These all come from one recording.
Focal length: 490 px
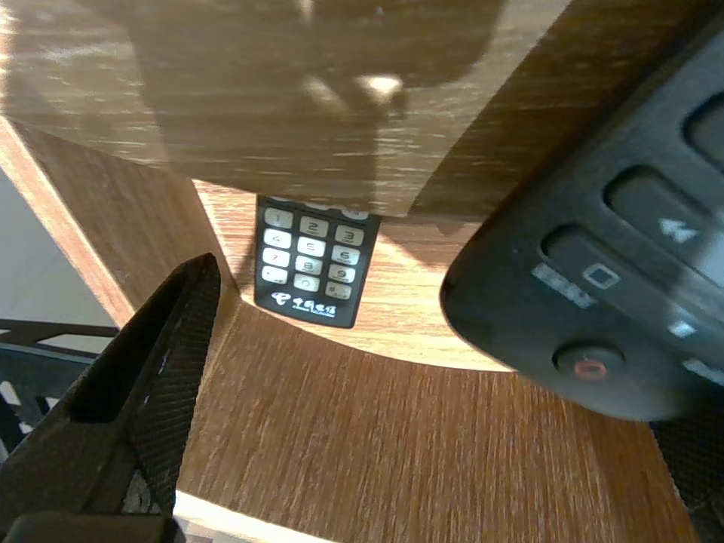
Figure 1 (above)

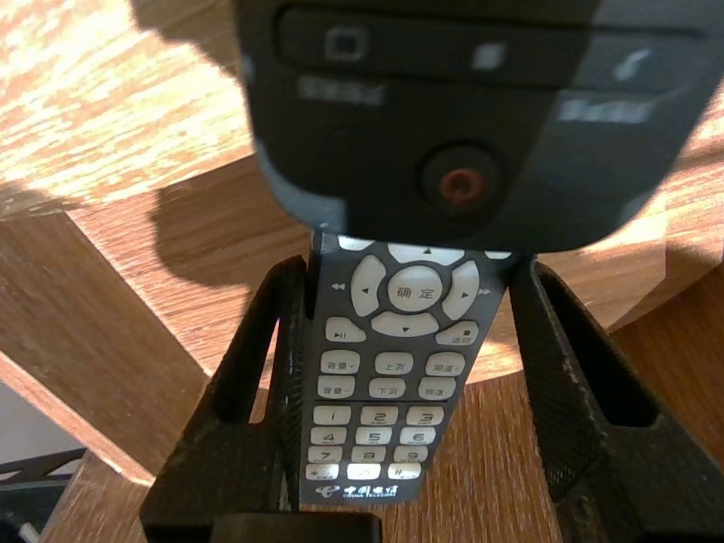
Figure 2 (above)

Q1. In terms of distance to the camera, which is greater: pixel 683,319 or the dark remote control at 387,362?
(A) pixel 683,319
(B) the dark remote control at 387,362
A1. (A) pixel 683,319

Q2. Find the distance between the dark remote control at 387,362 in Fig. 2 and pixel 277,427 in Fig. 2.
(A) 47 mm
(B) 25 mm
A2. (A) 47 mm

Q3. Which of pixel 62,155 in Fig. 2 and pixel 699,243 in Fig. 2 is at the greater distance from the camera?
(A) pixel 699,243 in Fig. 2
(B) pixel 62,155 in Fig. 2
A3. (A) pixel 699,243 in Fig. 2

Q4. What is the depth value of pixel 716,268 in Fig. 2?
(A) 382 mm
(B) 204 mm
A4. (B) 204 mm

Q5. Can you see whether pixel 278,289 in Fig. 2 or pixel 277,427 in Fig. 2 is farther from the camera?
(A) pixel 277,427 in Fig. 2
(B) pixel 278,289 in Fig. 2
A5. (B) pixel 278,289 in Fig. 2

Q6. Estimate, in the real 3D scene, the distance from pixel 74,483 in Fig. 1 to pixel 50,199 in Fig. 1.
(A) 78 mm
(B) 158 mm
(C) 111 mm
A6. (C) 111 mm

